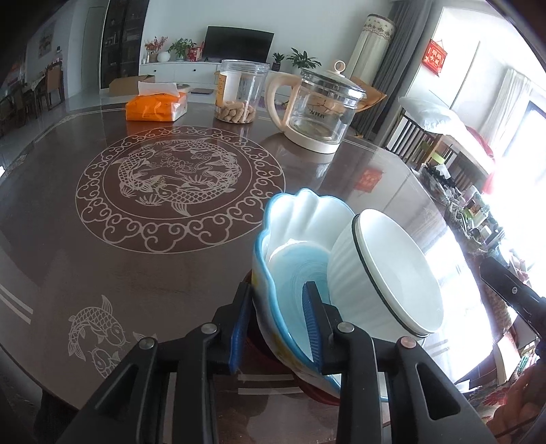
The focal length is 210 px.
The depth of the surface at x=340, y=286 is 12.9 cm.
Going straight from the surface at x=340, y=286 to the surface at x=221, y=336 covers 8.4 cm.
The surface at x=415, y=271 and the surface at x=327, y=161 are 33.8 cm apart.
